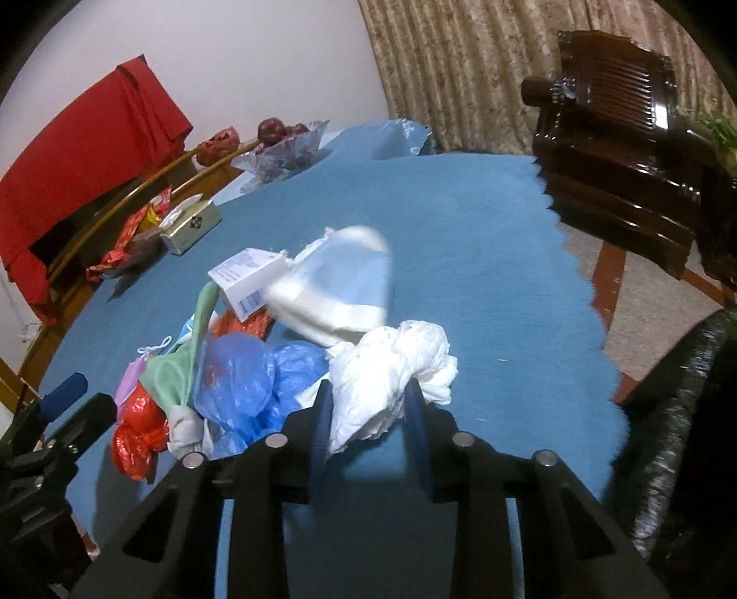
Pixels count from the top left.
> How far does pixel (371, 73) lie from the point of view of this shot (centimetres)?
~173.7 cm
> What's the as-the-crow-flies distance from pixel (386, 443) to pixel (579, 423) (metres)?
~0.106 m
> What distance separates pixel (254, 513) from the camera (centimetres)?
~4.7 cm
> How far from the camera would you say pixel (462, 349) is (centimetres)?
~16.6 cm
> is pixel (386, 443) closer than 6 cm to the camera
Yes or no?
no
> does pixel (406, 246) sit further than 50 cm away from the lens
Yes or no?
no
